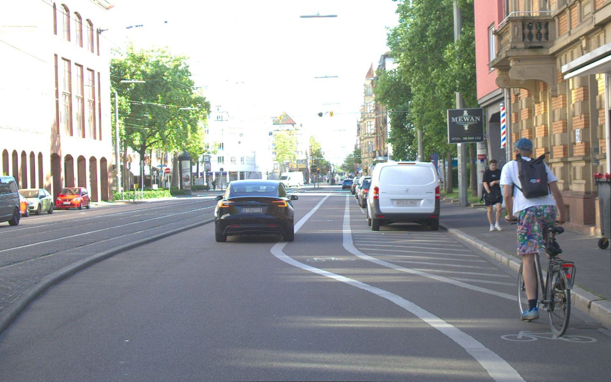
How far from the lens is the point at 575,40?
25.6 metres

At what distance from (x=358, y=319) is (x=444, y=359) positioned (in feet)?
9.34

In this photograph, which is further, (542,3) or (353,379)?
(542,3)

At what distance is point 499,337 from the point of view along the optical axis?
11.0 m

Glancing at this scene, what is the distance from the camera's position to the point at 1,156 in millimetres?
60109

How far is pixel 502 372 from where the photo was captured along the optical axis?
29.2ft

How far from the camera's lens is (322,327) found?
38.1 ft

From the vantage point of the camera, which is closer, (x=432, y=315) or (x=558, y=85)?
(x=432, y=315)

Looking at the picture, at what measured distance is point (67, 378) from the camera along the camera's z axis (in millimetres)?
8422

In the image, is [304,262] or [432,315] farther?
[304,262]

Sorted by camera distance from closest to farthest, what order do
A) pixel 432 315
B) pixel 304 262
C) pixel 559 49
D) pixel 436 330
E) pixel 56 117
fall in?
pixel 436 330, pixel 432 315, pixel 304 262, pixel 559 49, pixel 56 117

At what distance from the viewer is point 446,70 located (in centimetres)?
4959

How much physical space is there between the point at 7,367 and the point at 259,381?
2.16m

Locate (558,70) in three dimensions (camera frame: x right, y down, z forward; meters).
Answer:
(6.33, -2.87, 27.09)

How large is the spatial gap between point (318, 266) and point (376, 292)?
14.1 ft

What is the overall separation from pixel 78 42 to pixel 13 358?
7140 cm

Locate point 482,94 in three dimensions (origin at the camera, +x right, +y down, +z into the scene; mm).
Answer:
(7603, -3887, 46183)

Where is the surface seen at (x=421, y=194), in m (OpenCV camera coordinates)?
(3.17, 0.20, 29.32)

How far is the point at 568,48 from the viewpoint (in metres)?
25.9

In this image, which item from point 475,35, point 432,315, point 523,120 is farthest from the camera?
point 475,35

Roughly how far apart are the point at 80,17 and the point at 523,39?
5652cm

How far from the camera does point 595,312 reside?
12404 mm

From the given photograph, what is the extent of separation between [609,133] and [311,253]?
6634 mm
